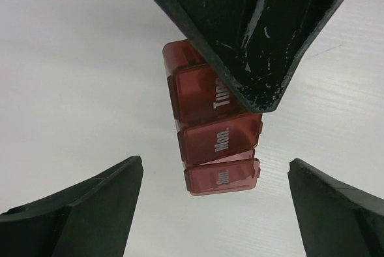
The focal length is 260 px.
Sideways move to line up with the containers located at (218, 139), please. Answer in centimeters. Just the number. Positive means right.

0.2

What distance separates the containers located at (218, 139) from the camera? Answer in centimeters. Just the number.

11.5

